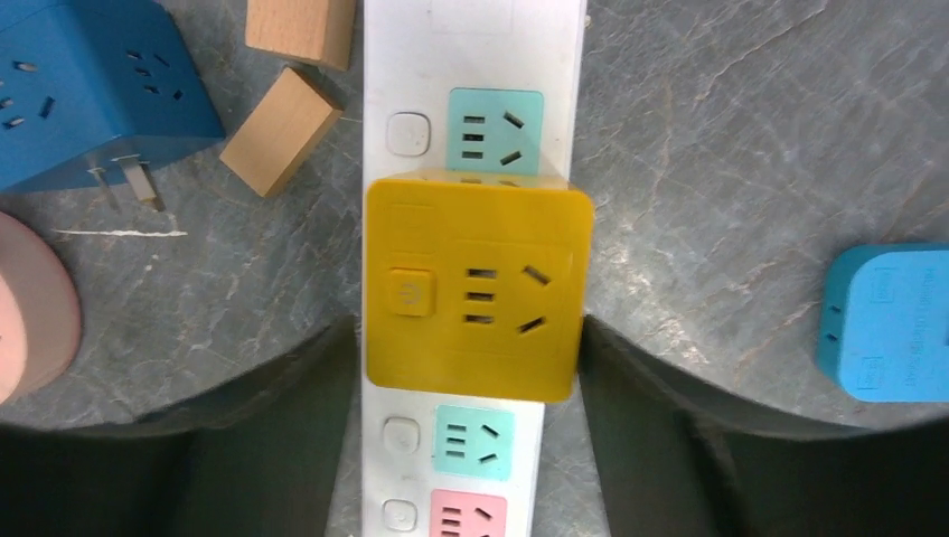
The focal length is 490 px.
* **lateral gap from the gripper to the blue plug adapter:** Right: 16.7 cm.
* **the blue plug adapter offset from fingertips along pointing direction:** 2.6 cm.
